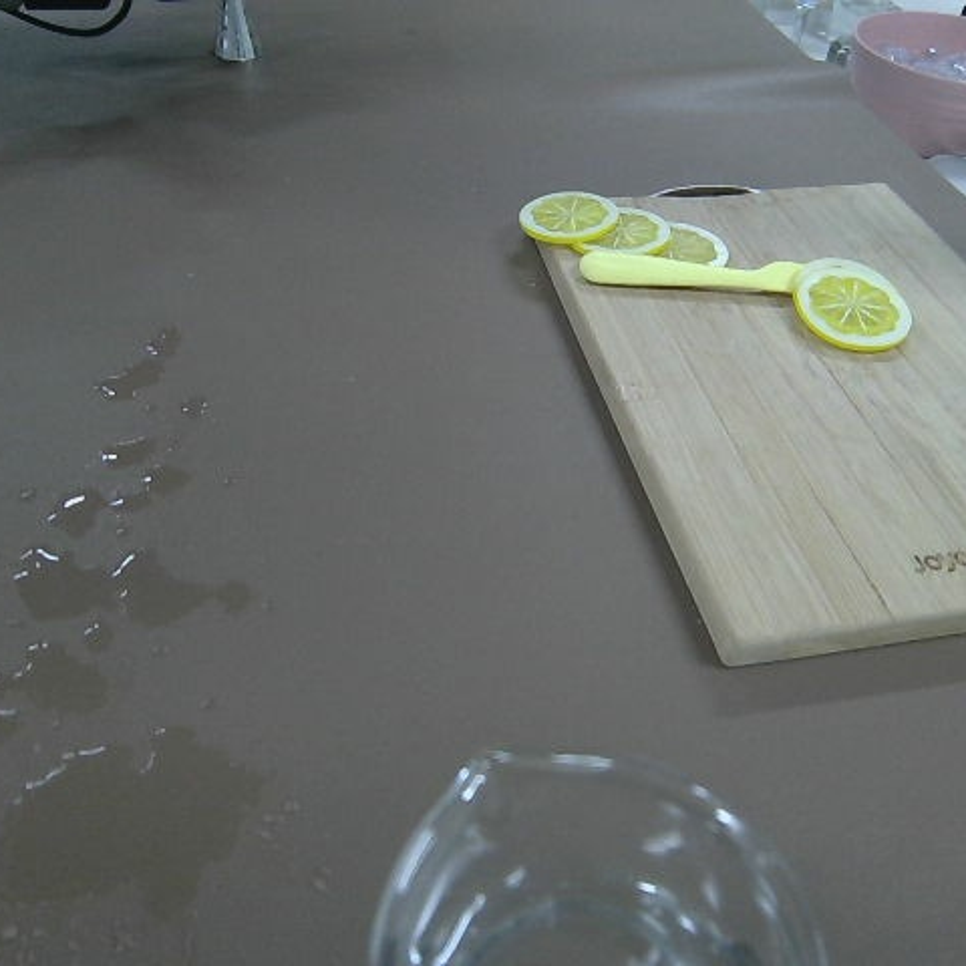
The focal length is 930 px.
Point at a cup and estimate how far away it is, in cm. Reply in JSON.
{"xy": [556, 860], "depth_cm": 28.7}
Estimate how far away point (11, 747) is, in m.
0.31
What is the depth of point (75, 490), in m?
0.40
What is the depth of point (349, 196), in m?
0.59
